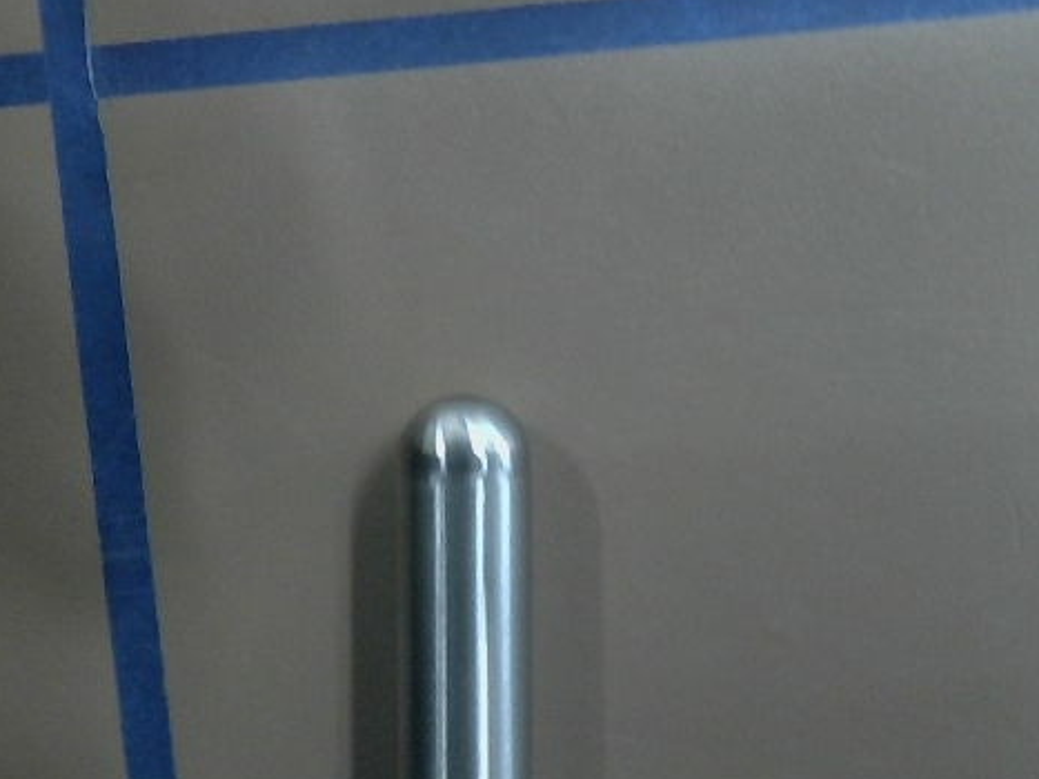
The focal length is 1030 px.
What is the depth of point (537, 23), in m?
0.196
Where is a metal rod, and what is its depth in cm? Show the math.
Pixel: (468, 566)
Opposite edges: (411, 613), (529, 612)
Apparent size = √((529 - 411)² + (613 - 612)²) = 118 px
True size ≈ 2.1 cm
Depth = focal length · true size / apparent size = 1030 · 2.1 / 118 = 18.3 cm
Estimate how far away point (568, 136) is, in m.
0.197
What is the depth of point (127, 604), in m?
0.202
